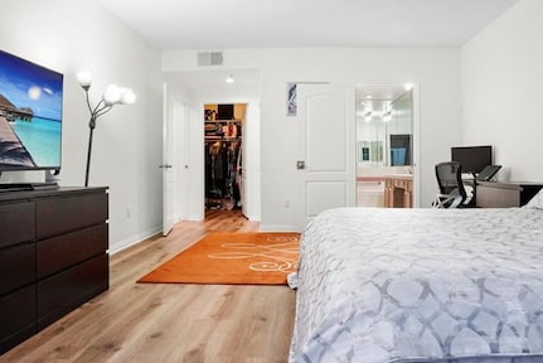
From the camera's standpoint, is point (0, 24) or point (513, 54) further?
point (513, 54)

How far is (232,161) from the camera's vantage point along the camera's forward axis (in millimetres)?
8089

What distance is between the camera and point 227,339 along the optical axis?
204 cm

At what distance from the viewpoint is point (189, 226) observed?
6.10 metres

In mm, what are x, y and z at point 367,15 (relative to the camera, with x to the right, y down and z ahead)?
(1049, -1804, 4038)

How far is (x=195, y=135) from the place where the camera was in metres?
6.88

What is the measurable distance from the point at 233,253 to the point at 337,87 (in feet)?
8.94

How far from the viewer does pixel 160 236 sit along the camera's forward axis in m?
5.13

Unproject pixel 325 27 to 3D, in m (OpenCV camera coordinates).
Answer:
(0.65, -1.82, 4.40)

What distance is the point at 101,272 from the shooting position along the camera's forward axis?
287cm

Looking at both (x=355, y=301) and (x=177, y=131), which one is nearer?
(x=355, y=301)

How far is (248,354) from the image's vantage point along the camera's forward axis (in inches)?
73.6

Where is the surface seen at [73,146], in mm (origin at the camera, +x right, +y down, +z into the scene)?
(-1708, -306, 3428)

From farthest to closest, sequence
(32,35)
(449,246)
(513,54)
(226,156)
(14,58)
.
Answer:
(226,156) > (513,54) > (32,35) > (14,58) > (449,246)

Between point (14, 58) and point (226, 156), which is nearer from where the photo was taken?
point (14, 58)

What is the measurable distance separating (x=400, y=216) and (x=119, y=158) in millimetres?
3188

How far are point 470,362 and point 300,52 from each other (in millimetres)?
4878

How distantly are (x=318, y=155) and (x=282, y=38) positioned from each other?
5.35 ft

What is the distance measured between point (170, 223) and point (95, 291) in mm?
2591

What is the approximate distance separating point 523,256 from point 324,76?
175 inches

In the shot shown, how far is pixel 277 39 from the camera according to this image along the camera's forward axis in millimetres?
4873

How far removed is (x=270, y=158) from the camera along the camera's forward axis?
5363mm

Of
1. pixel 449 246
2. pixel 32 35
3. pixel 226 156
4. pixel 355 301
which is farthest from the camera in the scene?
pixel 226 156
